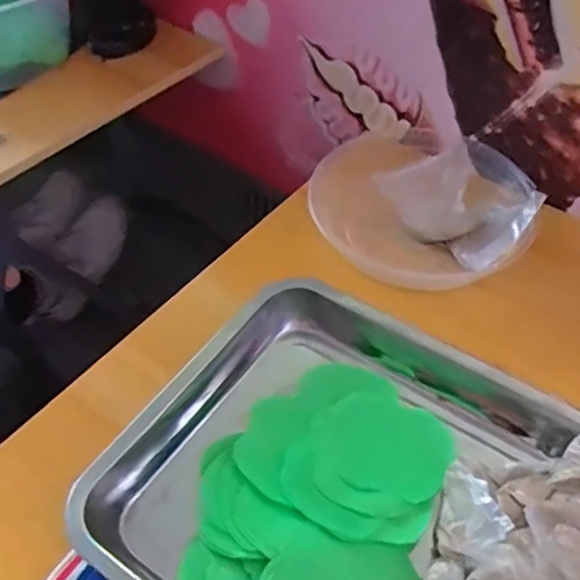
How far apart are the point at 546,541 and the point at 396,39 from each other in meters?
0.522

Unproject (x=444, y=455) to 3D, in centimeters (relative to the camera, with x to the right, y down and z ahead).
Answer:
(11.0, 11.8, 45.3)

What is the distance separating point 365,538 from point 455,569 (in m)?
0.057

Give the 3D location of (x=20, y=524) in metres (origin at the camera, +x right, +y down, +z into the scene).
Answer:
(-0.210, 0.182, 0.493)

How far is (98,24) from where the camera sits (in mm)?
851

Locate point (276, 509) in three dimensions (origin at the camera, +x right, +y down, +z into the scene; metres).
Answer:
(-0.009, 0.143, 0.412)

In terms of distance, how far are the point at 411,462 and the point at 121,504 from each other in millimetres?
200

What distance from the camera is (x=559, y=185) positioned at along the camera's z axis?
64.8 cm

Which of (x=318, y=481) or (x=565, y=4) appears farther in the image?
(x=565, y=4)

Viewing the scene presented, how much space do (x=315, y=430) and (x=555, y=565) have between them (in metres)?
0.172

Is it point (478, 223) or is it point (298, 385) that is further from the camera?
point (478, 223)

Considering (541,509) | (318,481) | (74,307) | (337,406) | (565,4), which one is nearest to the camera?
(541,509)

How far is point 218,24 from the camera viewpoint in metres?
0.877

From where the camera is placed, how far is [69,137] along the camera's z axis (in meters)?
0.713

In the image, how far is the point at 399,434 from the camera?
1.516 ft

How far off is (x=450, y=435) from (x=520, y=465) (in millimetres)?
52

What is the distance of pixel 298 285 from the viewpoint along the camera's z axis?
51.5 centimetres

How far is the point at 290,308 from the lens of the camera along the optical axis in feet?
1.704

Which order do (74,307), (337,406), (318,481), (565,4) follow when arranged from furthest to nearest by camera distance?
(74,307) > (565,4) > (337,406) > (318,481)

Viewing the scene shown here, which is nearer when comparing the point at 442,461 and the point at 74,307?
the point at 442,461

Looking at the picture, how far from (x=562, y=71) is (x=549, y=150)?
0.270ft

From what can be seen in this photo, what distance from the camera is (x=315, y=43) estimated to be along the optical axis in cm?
75.7

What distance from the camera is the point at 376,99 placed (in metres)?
0.738
